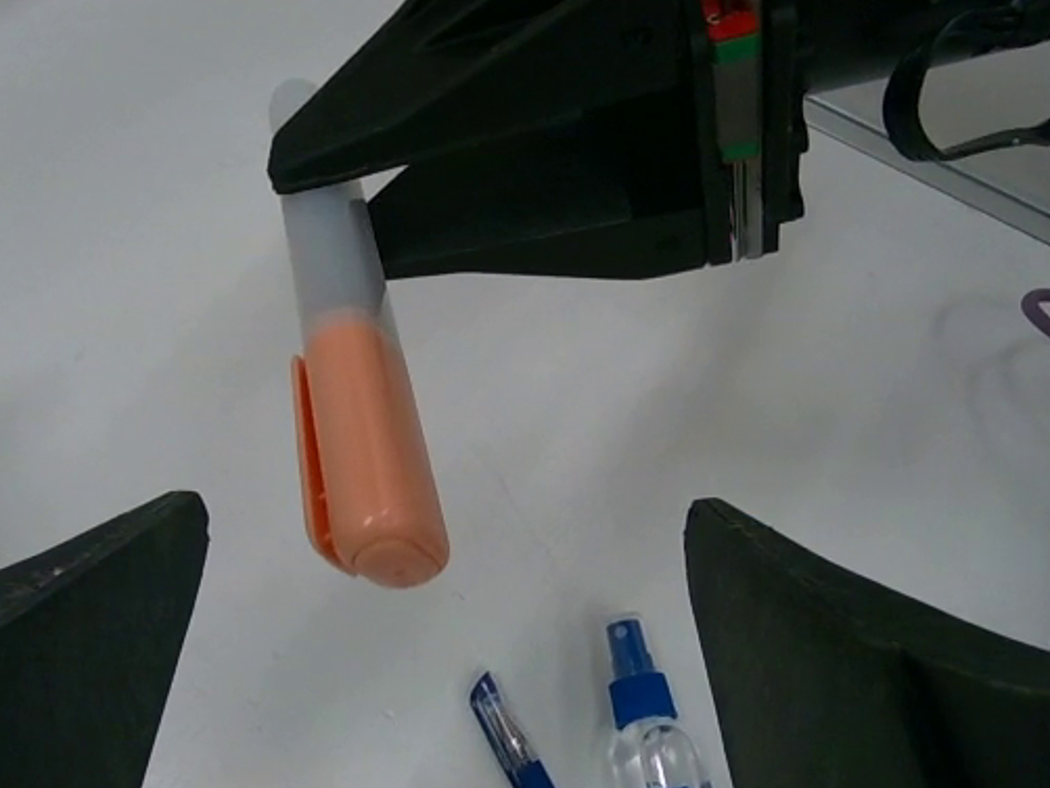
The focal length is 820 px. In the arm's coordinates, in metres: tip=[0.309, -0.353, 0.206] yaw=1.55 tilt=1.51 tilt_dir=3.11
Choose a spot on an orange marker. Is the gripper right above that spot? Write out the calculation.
Orange marker: pixel (369, 490)
Spot straight below the gripper: (395, 755)
Gap right in the picture: about -0.012 m
Gap up in the picture: about -0.013 m, ignoring height (the point only appears above the landing spot because of the viewpoint)
Picture right, in the arm's axes = (cos(yaw), sin(yaw)) = (cos(1.55), sin(1.55)) = (0.021, 1.000)
Picture up, in the arm's axes = (-sin(yaw), cos(yaw)) = (-1.000, 0.021)
Move = gap right * picture right + gap up * picture up = -0.012 * (0.021, 1.000) + (-0.013) * (-1.000, 0.021) = (0.013, -0.012) m
Goal = tip + move = (0.309, -0.353) + (0.013, -0.012) = (0.322, -0.365) m
Length of the move = sqrt(0.013^2 + (-0.012)^2) = 0.018 m
Lined up (within 0.02 m)? 0.018 < 0.02, so yes
